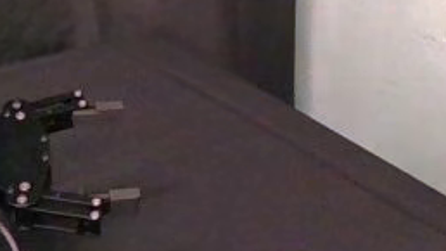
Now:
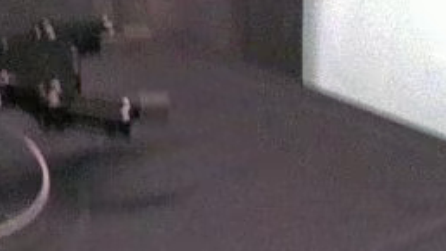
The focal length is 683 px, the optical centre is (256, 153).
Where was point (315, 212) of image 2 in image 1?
out of view
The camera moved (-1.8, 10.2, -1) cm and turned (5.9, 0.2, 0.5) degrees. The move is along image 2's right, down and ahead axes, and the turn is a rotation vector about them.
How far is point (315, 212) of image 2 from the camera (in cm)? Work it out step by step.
Same point in image 1: out of view, so can't triangulate
Estimated depth ≈ 47.5 cm
